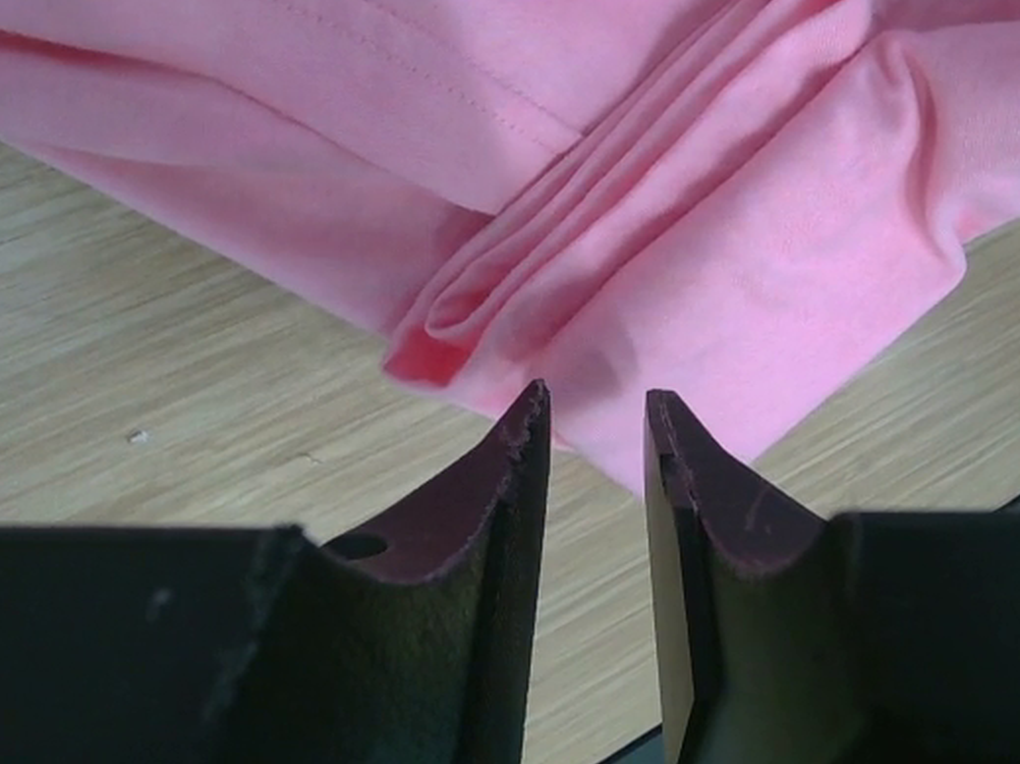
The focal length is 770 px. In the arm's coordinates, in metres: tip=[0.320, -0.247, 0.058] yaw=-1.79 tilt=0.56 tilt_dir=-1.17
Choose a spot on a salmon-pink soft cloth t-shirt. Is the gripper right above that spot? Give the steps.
Salmon-pink soft cloth t-shirt: pixel (602, 112)
Going straight down, the gripper lands at: (576, 367)
Offset right in the image ≈ 0.015 m
Offset up in the image ≈ 0.045 m
Image right, in the arm's axes = (cos(yaw), sin(yaw)) = (cos(-1.79), sin(-1.79)) = (-0.217, -0.976)
Image up, in the arm's axes = (-sin(yaw), cos(yaw)) = (0.976, -0.217)
Move = offset right × image right + offset up × image up = 0.015 × (-0.217, -0.976) + 0.045 × (0.976, -0.217) = (0.041, -0.024) m
Target = tip + move = (0.320, -0.247) + (0.041, -0.024) = (0.361, -0.271) m
Distance to move = √(0.041² + (-0.024)²) = 0.048 m
Lined up (within 0.02 m)? 0.048 ≥ 0.02, so no
